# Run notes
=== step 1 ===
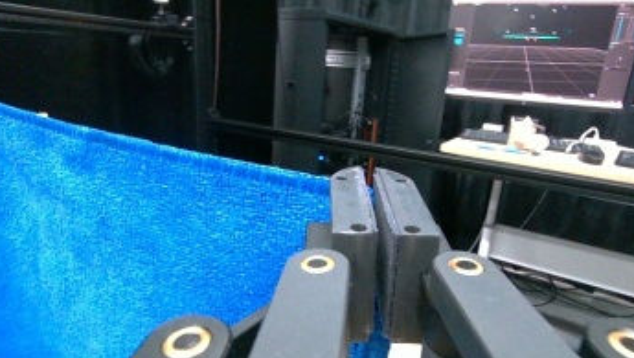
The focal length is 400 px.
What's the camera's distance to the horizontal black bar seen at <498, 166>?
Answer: 3.2 feet
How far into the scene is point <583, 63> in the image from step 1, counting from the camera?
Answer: 4.2 feet
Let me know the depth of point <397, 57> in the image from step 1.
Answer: 6.4 feet
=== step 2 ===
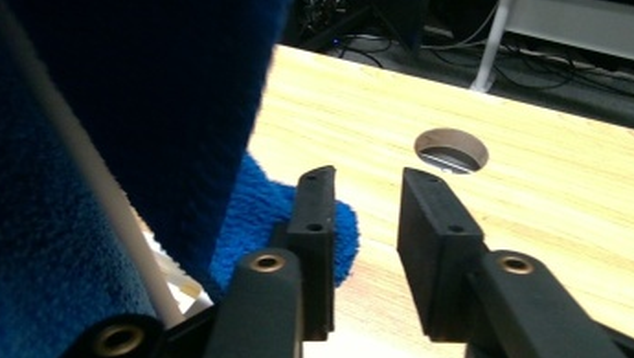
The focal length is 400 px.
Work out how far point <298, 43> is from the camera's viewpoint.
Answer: 5.0 feet
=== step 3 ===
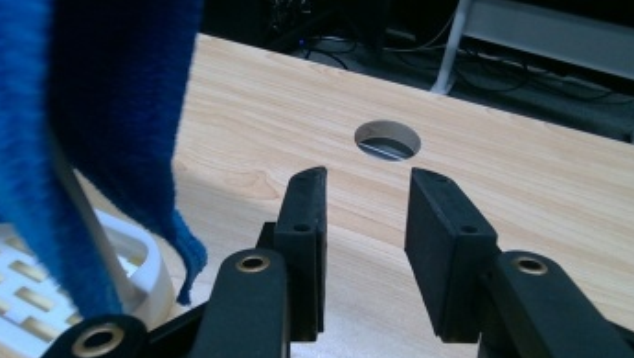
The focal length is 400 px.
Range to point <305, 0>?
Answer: 5.6 feet
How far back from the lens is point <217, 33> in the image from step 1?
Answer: 4.5 feet
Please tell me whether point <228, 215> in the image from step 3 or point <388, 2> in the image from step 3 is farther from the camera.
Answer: point <388, 2> in the image from step 3
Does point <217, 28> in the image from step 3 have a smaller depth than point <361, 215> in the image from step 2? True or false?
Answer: false
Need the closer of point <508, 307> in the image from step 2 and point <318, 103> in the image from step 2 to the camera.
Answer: point <508, 307> in the image from step 2
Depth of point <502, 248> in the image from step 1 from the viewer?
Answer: 5.0 feet
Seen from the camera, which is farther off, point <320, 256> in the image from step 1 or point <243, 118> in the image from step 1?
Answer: point <243, 118> in the image from step 1
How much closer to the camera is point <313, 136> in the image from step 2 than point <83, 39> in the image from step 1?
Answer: 2.9 feet
